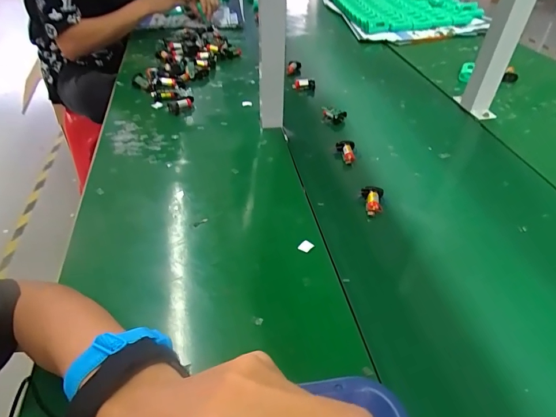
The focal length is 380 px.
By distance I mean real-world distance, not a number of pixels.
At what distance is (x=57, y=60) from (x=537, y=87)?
1252 mm

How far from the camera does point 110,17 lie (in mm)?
1009

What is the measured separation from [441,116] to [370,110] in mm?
139

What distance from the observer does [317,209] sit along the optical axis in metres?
0.588

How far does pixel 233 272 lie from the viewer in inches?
18.74

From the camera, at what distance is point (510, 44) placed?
0.722m

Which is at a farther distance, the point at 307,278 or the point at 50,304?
the point at 307,278

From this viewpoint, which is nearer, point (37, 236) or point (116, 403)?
point (116, 403)

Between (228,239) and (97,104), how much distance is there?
2.041 feet

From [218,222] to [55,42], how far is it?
33.31 inches

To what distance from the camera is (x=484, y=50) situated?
29.33 inches

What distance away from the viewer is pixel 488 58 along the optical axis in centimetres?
74.3

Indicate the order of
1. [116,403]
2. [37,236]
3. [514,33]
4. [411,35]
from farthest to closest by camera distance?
[37,236] → [411,35] → [514,33] → [116,403]

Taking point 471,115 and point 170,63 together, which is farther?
point 170,63

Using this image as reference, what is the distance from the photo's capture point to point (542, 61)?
3.285 ft

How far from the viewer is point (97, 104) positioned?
90.6 cm

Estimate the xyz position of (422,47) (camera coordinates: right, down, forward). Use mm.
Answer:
(409, -459, 1100)

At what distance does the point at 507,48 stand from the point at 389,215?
1.408 feet

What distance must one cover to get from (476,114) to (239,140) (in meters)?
0.502

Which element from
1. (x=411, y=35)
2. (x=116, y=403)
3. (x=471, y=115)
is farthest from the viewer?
(x=411, y=35)

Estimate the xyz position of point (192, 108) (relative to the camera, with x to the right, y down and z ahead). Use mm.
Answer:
(-181, -211, 788)

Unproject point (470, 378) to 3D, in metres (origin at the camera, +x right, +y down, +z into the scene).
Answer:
(0.192, 0.171, 0.390)

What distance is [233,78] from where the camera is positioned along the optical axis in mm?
924
